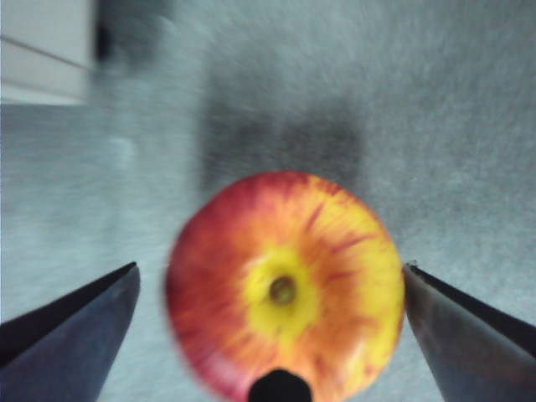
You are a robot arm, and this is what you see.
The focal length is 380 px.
How far does the apple lie from the point of view of this shot? Report lengths in m. 0.108
Sideways distance, fingertips to the apple? Report lengths in m. Positive means right. +0.003
